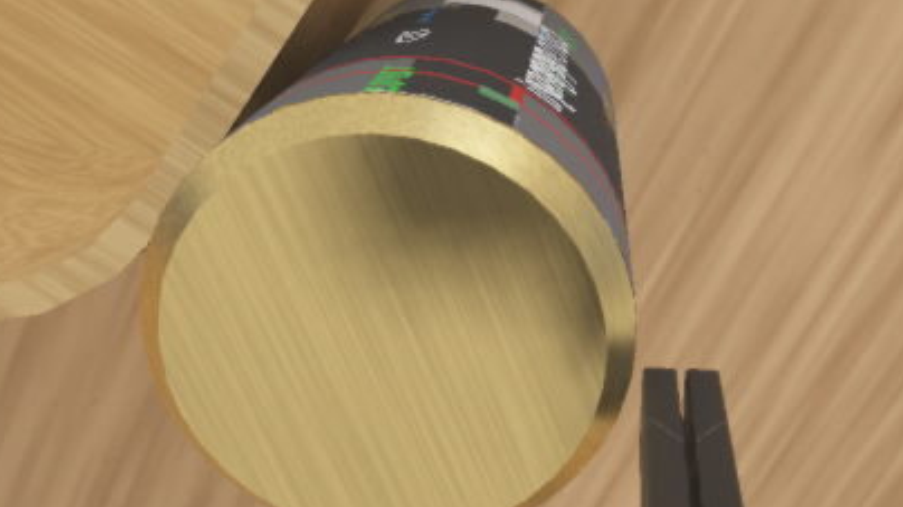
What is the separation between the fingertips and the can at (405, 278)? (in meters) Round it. 0.04 meters
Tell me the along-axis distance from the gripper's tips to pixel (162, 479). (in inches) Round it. 4 inches
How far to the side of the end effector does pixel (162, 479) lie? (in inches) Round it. Left: 5 inches
